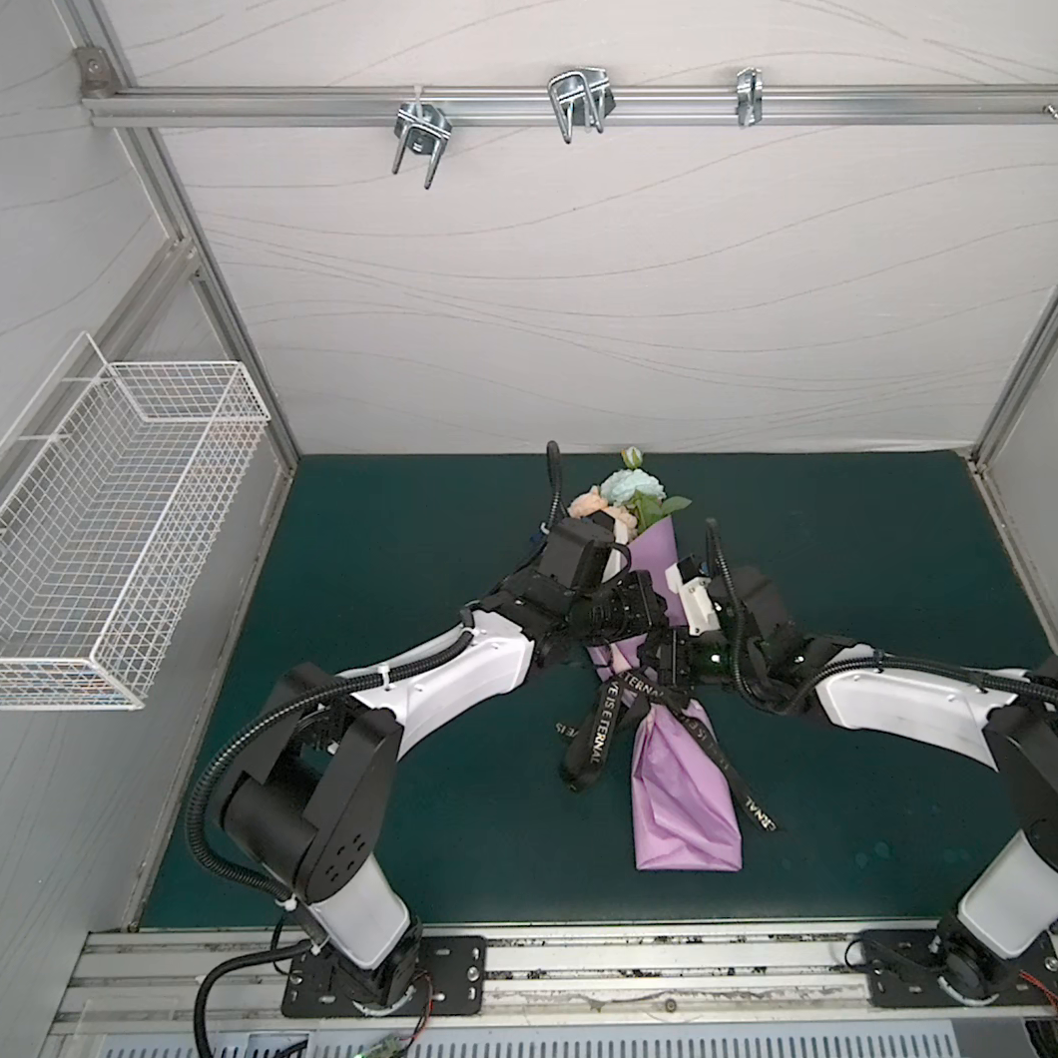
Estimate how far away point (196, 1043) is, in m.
0.679
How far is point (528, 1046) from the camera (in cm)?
71.8
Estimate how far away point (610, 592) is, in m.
0.799
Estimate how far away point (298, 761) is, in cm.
50.8
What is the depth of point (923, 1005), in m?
0.754
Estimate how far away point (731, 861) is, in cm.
80.2
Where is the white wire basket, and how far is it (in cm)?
(63, 574), 69.4 cm
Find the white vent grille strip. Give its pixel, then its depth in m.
(127, 1055), 0.709 m
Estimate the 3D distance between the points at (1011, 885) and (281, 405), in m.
1.149
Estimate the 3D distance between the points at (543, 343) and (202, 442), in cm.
53.0
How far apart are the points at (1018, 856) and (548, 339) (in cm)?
85.7
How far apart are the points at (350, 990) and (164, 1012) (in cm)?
21.2
